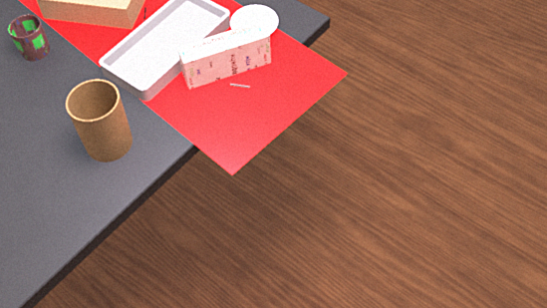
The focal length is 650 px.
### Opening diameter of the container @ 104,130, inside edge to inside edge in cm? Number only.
7.8

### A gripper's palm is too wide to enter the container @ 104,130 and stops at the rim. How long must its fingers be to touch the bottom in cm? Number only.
10.7

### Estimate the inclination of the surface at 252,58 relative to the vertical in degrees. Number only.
0

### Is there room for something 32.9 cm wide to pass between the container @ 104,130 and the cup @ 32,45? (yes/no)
no

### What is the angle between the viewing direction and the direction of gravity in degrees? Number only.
34

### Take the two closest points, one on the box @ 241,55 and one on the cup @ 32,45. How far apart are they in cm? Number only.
26.6

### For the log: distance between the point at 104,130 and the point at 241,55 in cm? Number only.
27.9

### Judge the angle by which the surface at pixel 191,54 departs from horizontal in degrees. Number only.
2

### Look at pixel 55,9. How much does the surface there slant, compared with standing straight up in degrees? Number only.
0

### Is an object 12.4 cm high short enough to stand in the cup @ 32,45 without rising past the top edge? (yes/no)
no

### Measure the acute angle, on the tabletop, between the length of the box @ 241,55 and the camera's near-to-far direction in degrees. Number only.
70

